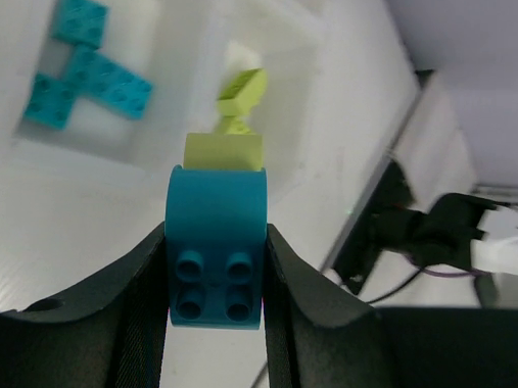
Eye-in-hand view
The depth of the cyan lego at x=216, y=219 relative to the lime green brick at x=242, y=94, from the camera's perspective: closer.
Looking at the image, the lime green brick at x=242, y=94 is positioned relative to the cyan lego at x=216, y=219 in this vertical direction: up.
